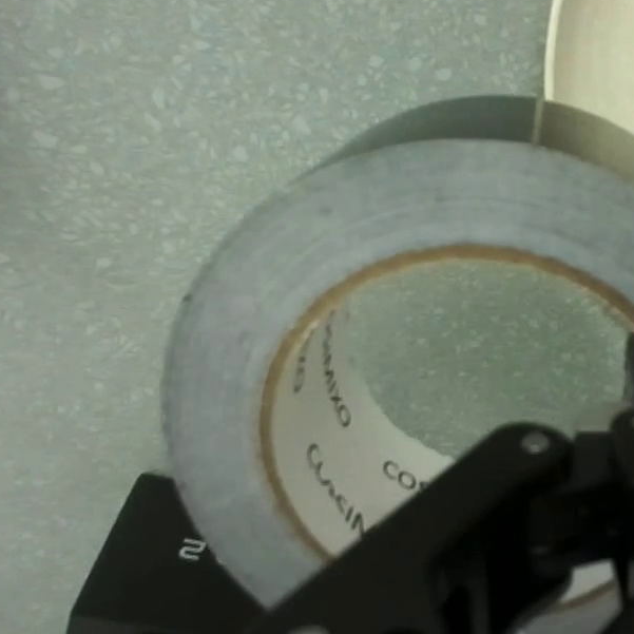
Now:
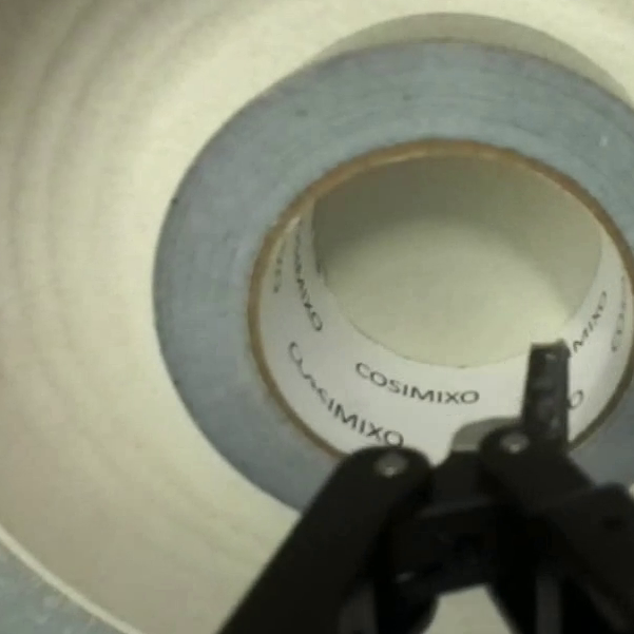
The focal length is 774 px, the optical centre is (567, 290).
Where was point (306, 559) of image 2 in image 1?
on the gripper
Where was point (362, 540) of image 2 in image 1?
on the gripper
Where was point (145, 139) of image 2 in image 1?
out of view
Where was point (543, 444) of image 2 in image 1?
on the gripper
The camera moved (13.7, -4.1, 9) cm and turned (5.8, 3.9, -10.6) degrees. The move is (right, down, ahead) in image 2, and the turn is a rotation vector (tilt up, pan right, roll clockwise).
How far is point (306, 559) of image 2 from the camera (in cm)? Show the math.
Match in image 1: it moves with the camera, so can't triangulate
Estimated depth ≈ 9.5 cm
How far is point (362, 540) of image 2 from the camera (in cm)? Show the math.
Match in image 1: it moves with the camera, so can't triangulate
Estimated depth ≈ 9.8 cm
